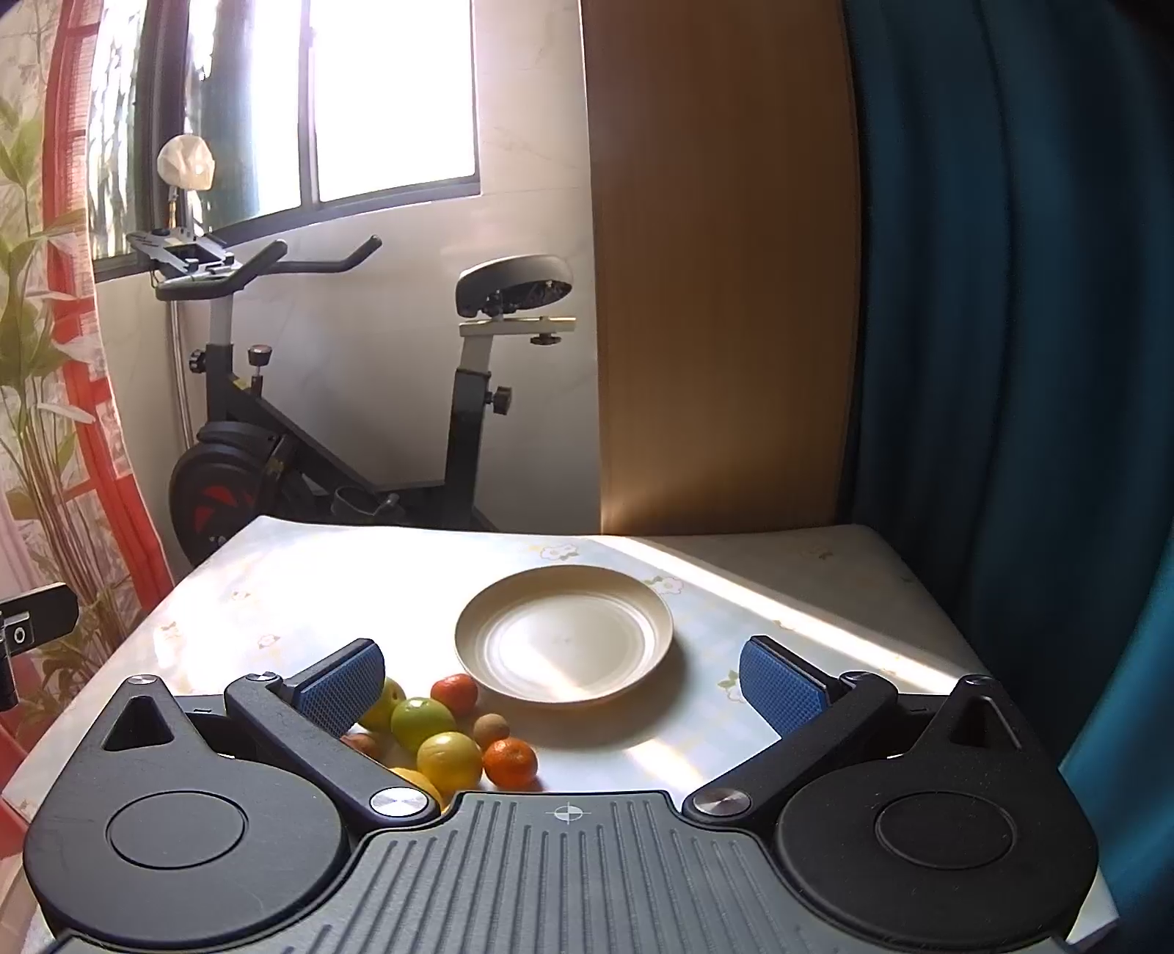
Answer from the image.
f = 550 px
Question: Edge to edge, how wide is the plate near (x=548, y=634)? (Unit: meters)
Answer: Approx. 0.195 m.

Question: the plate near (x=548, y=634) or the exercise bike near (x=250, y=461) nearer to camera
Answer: The plate.

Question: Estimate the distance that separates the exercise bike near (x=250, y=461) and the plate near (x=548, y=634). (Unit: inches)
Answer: Approx. 35.7 in.

